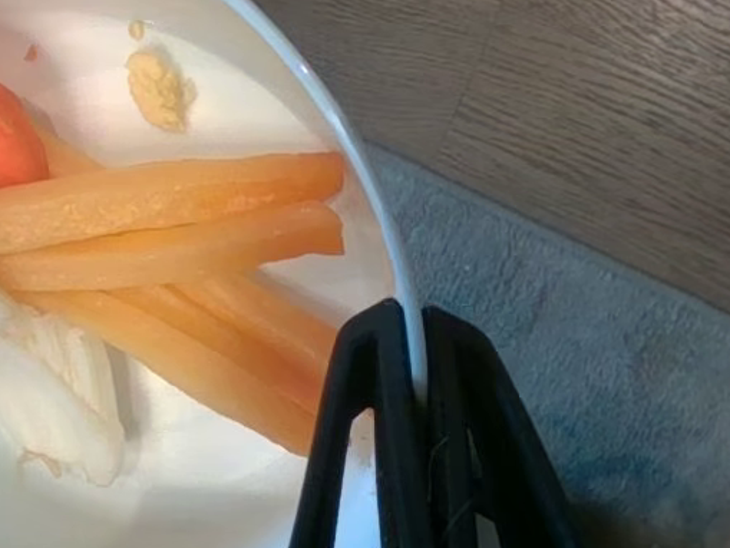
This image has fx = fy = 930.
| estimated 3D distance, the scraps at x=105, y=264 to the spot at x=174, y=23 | 4 cm |
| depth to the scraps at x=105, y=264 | 14 cm |
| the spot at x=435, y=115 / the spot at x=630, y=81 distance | 15 cm |
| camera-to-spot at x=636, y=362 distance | 75 cm |
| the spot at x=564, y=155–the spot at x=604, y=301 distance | 12 cm |
